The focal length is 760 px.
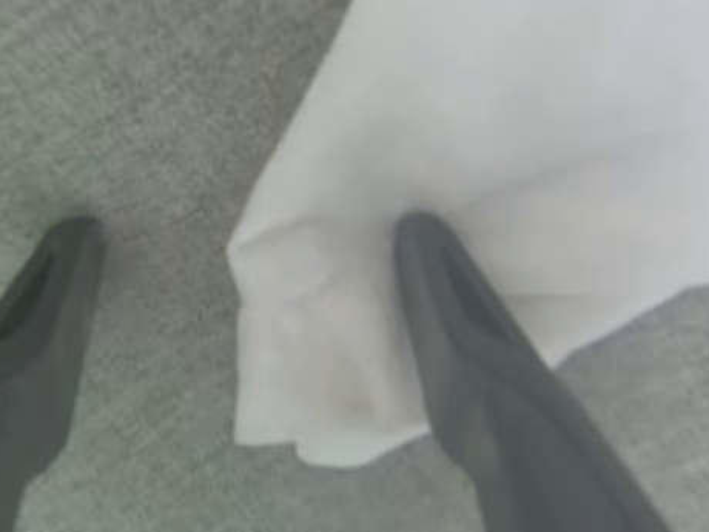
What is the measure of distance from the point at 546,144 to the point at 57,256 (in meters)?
0.06

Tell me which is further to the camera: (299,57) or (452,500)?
(452,500)

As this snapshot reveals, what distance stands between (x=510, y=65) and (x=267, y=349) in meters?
0.05

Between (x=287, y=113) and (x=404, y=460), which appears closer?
(x=287, y=113)

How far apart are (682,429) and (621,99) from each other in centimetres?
5.2

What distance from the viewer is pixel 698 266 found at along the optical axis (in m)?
0.10

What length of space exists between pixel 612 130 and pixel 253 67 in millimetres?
44

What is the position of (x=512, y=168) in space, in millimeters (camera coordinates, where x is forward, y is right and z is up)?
(97, 20, 12)

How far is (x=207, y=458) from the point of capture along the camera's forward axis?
10.8cm

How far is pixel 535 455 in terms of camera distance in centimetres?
7.3

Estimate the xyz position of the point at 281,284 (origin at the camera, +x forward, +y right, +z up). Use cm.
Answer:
(9.8, -1.0, -0.2)

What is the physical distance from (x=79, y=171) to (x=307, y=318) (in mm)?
35

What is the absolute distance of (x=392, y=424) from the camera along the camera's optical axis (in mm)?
106

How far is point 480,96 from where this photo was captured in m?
0.09

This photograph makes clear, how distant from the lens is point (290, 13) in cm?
8.4

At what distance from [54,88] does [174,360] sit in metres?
0.04

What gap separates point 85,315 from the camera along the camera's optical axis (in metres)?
0.09

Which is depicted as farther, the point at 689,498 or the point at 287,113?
the point at 689,498

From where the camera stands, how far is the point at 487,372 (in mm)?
80

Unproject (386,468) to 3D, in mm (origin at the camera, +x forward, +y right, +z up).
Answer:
(112, 4, -29)

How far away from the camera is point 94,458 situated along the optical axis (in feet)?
0.35
